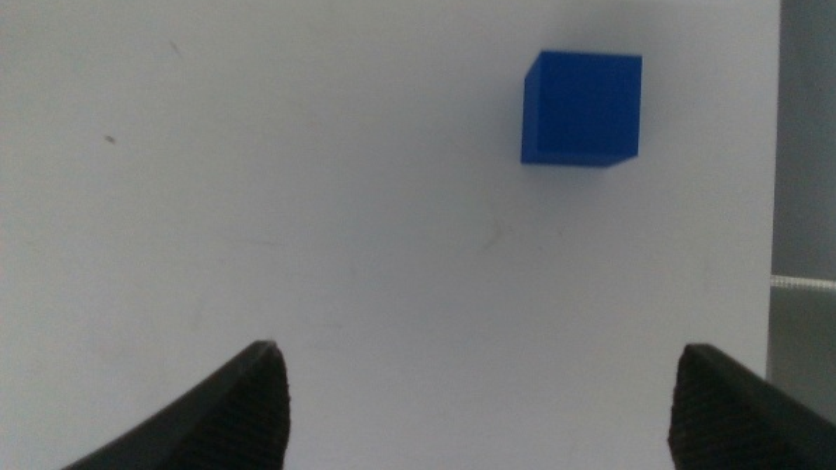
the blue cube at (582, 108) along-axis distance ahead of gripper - 19.9 cm
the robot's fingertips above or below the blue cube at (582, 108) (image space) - below
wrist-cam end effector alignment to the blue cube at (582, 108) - right by 5.7 cm, then up by 1.8 cm
